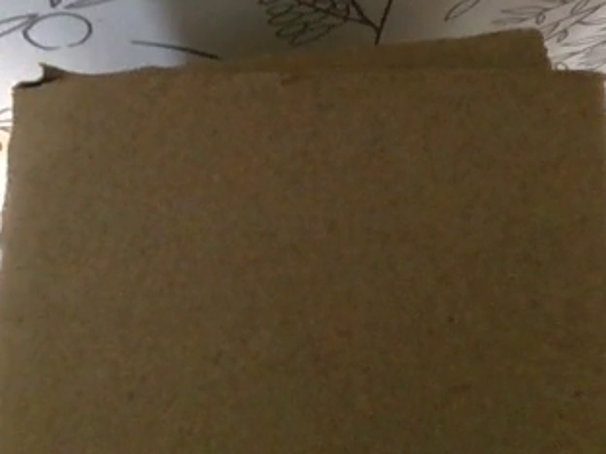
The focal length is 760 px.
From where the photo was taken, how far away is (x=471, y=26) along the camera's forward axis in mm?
90

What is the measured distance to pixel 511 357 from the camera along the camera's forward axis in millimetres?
57

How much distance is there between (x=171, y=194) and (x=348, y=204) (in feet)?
0.04

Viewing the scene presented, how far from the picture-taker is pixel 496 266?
0.186 ft

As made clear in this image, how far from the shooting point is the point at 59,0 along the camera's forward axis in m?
0.07

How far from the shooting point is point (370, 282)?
57 millimetres

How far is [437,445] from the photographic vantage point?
5.6 cm

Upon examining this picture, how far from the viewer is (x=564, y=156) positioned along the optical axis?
0.06 meters

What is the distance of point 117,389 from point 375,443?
0.064ft

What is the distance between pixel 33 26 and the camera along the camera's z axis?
0.07 meters

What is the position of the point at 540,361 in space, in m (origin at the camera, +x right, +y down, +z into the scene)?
(0.017, 0.010, 0.057)

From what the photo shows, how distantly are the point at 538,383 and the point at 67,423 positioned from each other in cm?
3.5

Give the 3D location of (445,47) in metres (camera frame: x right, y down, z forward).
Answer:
(0.012, -0.015, 0.062)

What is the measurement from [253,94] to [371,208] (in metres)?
0.01

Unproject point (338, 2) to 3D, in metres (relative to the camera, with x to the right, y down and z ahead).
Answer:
(0.004, -0.023, 0.077)

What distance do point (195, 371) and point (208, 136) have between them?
1.8 cm

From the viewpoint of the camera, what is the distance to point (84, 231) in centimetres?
5.8
